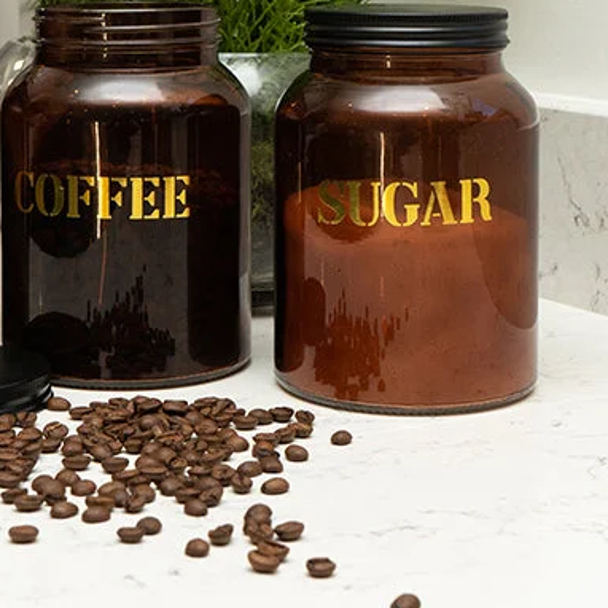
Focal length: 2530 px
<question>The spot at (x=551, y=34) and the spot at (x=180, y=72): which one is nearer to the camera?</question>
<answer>the spot at (x=180, y=72)</answer>
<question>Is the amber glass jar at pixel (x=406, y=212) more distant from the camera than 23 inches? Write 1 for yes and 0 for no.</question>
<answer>1</answer>
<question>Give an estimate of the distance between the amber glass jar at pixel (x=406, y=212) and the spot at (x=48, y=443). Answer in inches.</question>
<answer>6.9 inches</answer>
